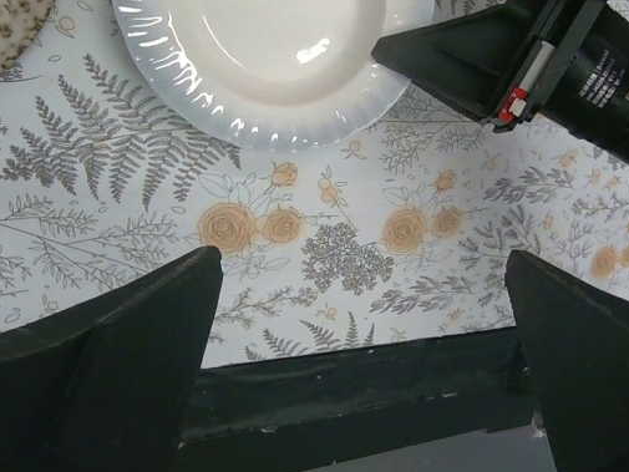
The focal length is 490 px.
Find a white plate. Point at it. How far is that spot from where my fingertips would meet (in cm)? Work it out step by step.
Where the fingertips would meet: pixel (363, 261), depth ≈ 14.9 cm
White plate: pixel (257, 4), depth ≈ 30.4 cm
Ahead = object depth − fingertip depth = 30.4 − 14.9 = 15.5 cm
Right of the fingertips ≈ -6.8 cm
Down from the fingertips ≈ -14.2 cm
Straight-line distance = √(ahead² + right² + down²) = √(15.5² + (-6.8)² + (-14.2)²) = 22.1 cm
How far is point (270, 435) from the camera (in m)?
0.420
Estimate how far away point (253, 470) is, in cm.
42.3
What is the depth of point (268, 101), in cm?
31.2
